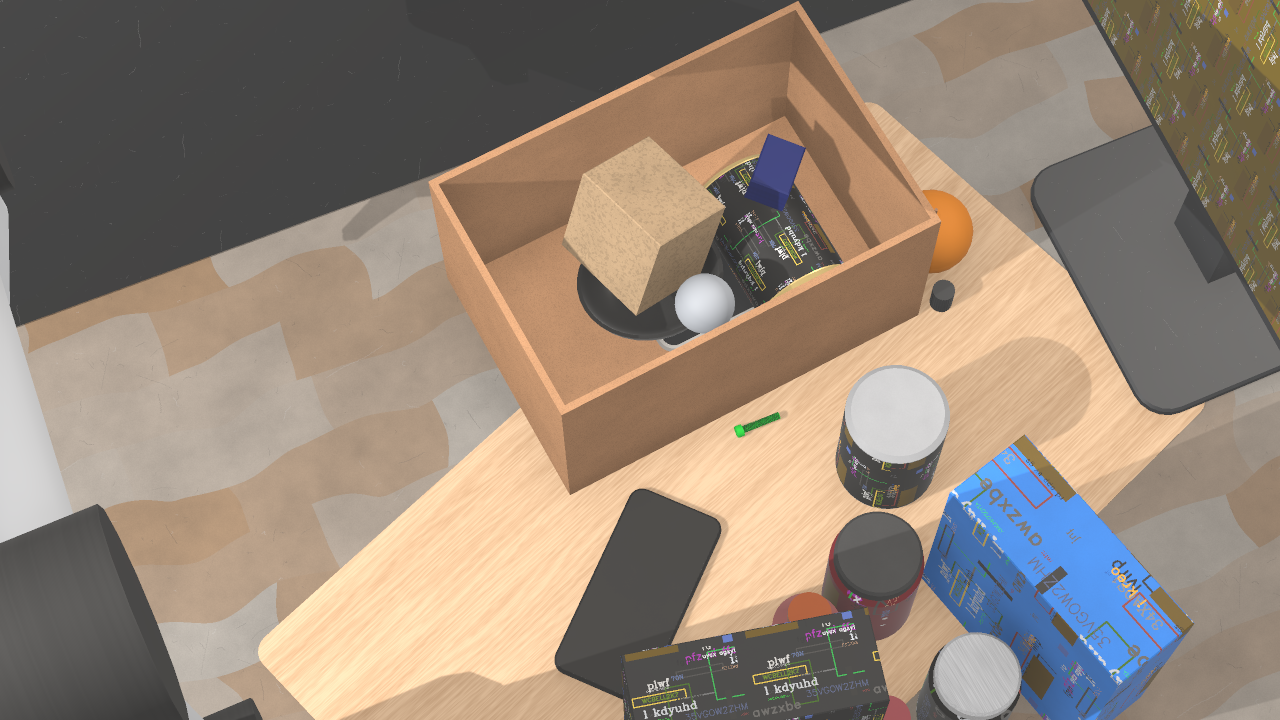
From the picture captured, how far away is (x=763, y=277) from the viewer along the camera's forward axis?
183.5 cm

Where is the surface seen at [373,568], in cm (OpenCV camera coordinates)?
(-19.5, 15.3, 183.4)

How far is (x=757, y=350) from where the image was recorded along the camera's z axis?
5.858 feet

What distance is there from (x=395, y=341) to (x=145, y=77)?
301mm

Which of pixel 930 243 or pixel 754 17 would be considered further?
pixel 754 17

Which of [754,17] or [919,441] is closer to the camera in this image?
[919,441]

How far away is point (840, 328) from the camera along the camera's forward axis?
1.84 metres

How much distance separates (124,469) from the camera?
186.5 centimetres

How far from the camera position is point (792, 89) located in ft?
6.27

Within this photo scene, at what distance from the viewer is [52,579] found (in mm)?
1021

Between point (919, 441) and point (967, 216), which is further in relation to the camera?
point (967, 216)

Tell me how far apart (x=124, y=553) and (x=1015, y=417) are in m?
0.93

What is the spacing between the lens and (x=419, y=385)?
1.89m

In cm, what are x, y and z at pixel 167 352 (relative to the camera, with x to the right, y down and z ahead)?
(-35.8, -0.6, 189.9)

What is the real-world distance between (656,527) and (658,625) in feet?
0.24

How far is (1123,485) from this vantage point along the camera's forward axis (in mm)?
1853

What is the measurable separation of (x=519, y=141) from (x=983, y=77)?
41.9 cm
